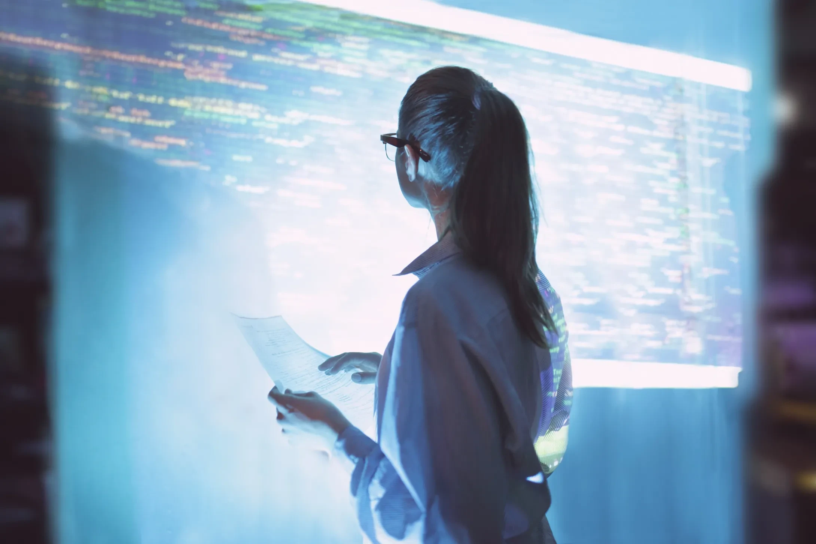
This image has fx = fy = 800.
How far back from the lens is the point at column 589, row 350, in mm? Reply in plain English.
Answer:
The range from the camera to the point at column 589, row 350 is 1674 millimetres.
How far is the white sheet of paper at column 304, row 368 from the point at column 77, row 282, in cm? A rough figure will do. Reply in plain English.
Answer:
The estimated distance from the point at column 77, row 282 to the white sheet of paper at column 304, row 368 is 47 centimetres.
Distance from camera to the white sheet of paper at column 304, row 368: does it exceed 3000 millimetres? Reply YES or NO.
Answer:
NO
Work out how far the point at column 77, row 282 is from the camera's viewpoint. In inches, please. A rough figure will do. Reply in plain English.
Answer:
Looking through the camera, the point at column 77, row 282 is about 58 inches away.
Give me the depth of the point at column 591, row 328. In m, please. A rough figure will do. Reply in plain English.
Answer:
The point at column 591, row 328 is at a depth of 1.67 metres.
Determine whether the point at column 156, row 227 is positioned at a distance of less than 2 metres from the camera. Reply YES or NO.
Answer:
YES
